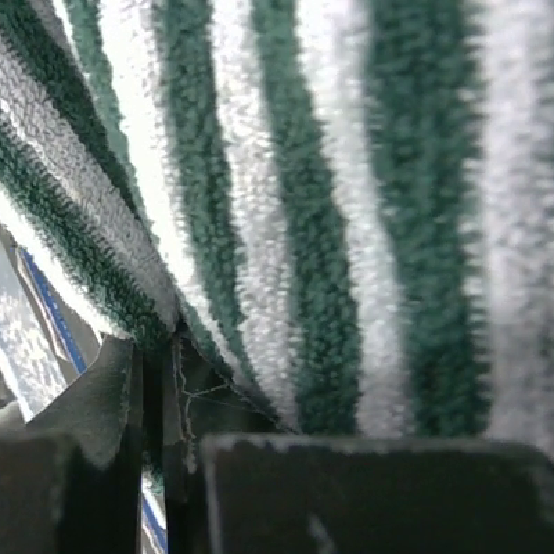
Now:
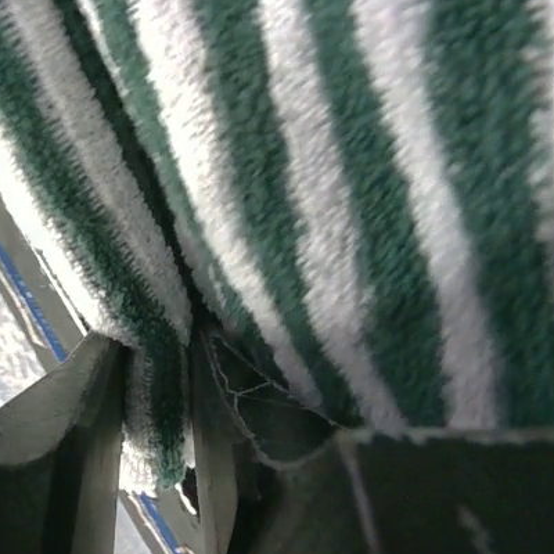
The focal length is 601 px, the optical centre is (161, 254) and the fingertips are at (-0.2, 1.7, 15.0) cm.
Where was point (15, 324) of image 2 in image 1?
[41, 333]
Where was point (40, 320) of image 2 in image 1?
[65, 333]
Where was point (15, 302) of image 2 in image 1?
[42, 312]
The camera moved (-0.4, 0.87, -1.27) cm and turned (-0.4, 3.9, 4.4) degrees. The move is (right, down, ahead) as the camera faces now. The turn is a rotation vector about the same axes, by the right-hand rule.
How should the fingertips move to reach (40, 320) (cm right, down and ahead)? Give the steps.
Same point in image 1: (65, 333)
Lens distortion: small
With the camera's turn undone = (65, 333) rotated by (0.4, -3.9, -4.4) degrees = (29, 339)
Disparity in y = 339 - 320 = 19 px
Pixels from centre = 339 - 254 = 85 px
Depth = (focal length × move down - pixels from centre × move ahead) / disparity = (601 × 0.87 - 85 × (-1.27)) / 19 = (522.87 - (-107.95)) / 19 = 630.82 / 19 = 33.2 cm
Right of the camera = (x - centre x) × depth / focal length = (40 - 161) × 33.2 / 601 = -6.7 cm
Down from the camera = (y - centre y) × depth / focal length = (320 - 254) × 33.2 / 601 = 3.6 cm
From the fingertips = (right, down, depth) - fingertips = (-6.7, 3.6, 33.2) - (-0.2, 1.7, 15.0) = (-6.5, 1.9, 18.2) cm
Would the fingertips close on that exact spot? no
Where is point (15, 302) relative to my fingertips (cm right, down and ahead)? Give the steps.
Same point in image 1: (42, 312)
Lens distortion: small
With the camera's turn undone = (42, 312) rotated by (0.4, -3.9, -4.4) degrees = (4, 319)
Disparity in y = 319 - 302 = 17 px
Pixels from centre = 319 - 254 = 65 px
Depth = (focal length × move down - pixels from centre × move ahead) / disparity = (601 × 0.87 - 65 × (-1.27)) / 17 = (522.87 - (-82.55)) / 17 = 605.42 / 17 = 35.6 cm
Right of the camera = (x - centre x) × depth / focal length = (15 - 161) × 35.6 / 601 = -8.6 cm
Down from the camera = (y - centre y) × depth / focal length = (302 - 254) × 35.6 / 601 = 2.8 cm
From the fingertips = (right, down, depth) - fingertips = (-8.6, 2.8, 35.6) - (-0.2, 1.7, 15.0) = (-8.4, 1.1, 20.6) cm
Would the fingertips close on that exact spot? no
